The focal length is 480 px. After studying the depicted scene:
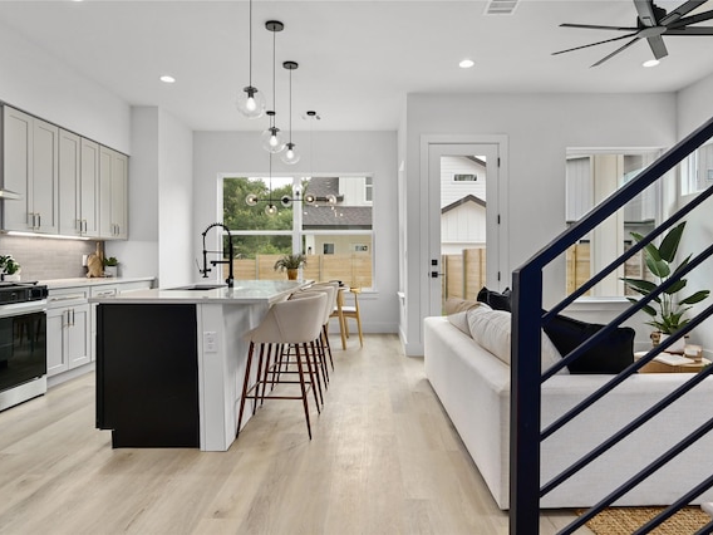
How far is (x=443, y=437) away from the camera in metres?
2.92

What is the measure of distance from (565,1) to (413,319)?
10.9ft

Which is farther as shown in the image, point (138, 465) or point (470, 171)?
point (470, 171)

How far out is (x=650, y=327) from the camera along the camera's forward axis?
18.0 feet

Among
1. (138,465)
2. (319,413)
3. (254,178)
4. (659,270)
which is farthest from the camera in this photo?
(254,178)

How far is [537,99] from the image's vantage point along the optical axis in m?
5.46

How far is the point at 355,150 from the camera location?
7.06 metres

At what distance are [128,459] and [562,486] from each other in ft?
7.35

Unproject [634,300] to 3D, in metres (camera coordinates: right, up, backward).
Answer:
(3.02, -0.36, -5.11)

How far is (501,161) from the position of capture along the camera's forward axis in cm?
543

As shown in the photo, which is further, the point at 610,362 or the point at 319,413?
the point at 319,413

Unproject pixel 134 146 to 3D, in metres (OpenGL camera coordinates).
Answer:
(-2.71, 1.48, -5.93)

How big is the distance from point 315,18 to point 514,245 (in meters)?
3.20

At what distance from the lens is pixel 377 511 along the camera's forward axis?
2.07 meters

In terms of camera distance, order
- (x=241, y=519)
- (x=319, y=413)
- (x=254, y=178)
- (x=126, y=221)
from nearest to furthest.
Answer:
1. (x=241, y=519)
2. (x=319, y=413)
3. (x=126, y=221)
4. (x=254, y=178)

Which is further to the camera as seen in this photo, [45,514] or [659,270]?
[659,270]

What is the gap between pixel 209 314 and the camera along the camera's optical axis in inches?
110

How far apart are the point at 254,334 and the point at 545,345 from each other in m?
1.77

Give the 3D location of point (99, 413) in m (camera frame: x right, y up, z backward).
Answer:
(-1.50, -0.86, -2.84)

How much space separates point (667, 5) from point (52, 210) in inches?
217

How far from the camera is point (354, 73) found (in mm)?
4889

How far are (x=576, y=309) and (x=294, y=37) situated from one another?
4215mm

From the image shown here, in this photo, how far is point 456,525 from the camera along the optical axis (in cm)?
194
